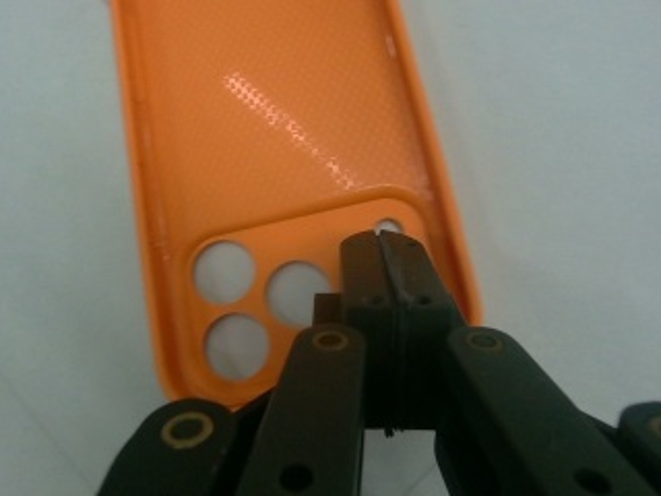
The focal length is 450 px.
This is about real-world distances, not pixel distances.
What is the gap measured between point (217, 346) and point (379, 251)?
52 mm

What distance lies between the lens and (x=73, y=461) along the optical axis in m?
0.115

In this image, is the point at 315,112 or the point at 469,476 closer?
the point at 469,476

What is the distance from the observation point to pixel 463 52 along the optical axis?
0.121m

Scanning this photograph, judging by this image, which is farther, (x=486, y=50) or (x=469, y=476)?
(x=486, y=50)

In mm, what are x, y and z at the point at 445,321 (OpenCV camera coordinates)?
(19, 12, 74)

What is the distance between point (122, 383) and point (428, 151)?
0.099 metres

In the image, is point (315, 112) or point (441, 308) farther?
point (315, 112)

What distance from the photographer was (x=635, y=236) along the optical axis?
110 millimetres

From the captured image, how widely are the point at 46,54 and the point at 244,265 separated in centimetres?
8.8

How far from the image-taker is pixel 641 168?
0.113m

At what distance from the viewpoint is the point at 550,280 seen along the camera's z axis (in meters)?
0.111

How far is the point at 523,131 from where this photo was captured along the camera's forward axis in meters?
0.117

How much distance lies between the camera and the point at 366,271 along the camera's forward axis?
84mm

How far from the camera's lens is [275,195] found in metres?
0.118

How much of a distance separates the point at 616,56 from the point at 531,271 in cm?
6.2

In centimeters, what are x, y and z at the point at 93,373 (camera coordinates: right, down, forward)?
(-6.2, 3.3, 11.8)

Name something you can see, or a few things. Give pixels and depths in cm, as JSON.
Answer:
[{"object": "orange phone case", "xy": [281, 125], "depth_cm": 12.0}]
